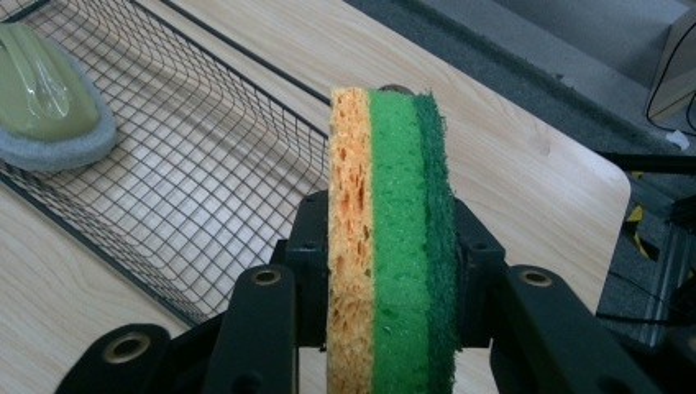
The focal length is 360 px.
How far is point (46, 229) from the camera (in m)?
0.268
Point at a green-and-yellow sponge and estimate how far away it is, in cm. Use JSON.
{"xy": [389, 324], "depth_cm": 6.9}
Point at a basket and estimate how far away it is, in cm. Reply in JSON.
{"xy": [179, 207], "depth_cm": 28.7}
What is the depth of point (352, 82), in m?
0.361
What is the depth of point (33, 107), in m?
0.246
